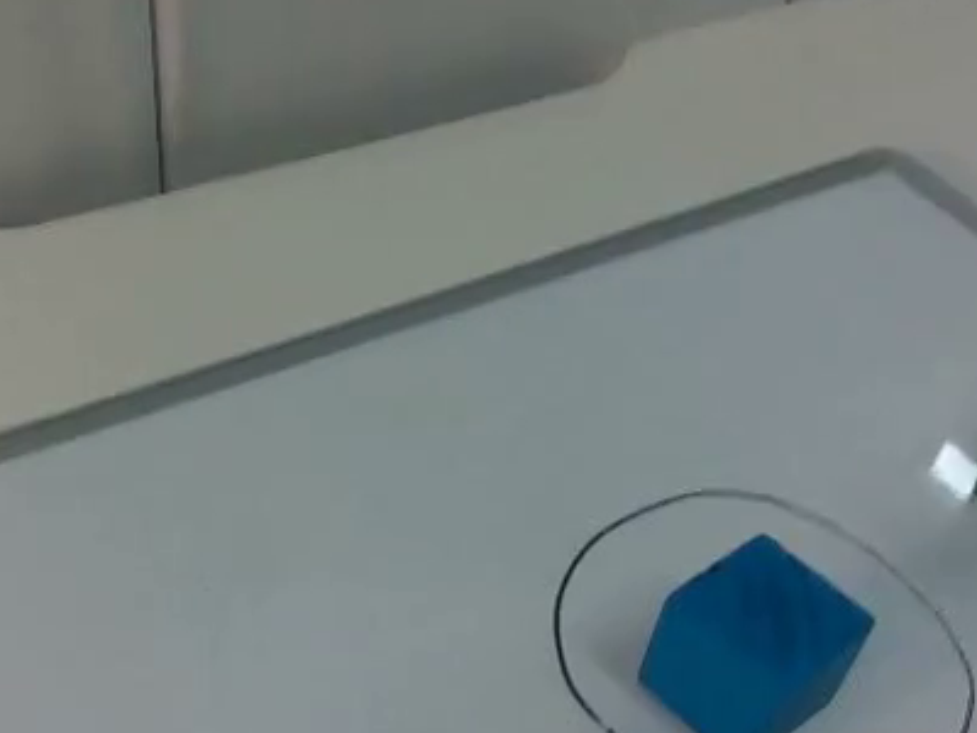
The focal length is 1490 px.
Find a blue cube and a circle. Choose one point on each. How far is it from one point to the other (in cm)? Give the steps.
Blue cube: pixel (753, 646), depth: about 47.7 cm
Circle: pixel (900, 712), depth: about 52.2 cm
Difference across the image: about 6.8 cm
Depth difference = 52.2 - 47.7 = 4.5 cm
Distance = sqrt(difference across the image^2 + depth difference^2) = sqrt(6.8^2 + 4.5^2) = 8.2 cm
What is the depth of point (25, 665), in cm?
51.9
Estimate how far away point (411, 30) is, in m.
0.78
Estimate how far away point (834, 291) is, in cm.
68.7
